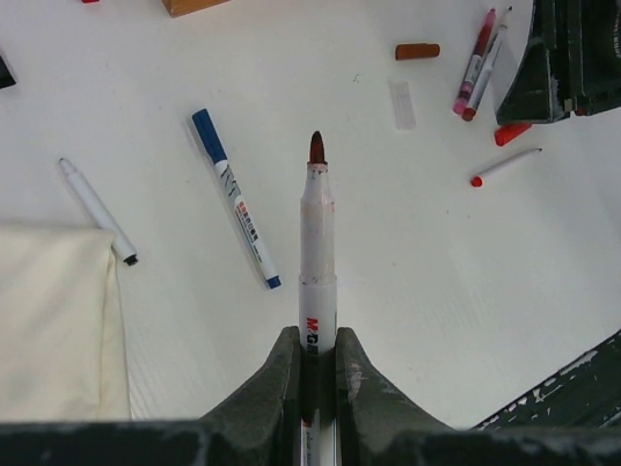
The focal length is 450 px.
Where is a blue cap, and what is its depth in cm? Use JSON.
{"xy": [202, 122], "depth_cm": 32.3}
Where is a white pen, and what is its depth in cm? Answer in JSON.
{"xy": [123, 246], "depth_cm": 30.1}
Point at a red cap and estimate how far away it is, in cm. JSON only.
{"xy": [506, 133], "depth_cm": 40.9}
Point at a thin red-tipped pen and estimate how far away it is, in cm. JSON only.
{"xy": [321, 151], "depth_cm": 10.1}
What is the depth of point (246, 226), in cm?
32.6
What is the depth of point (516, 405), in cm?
38.6
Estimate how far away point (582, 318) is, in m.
0.420
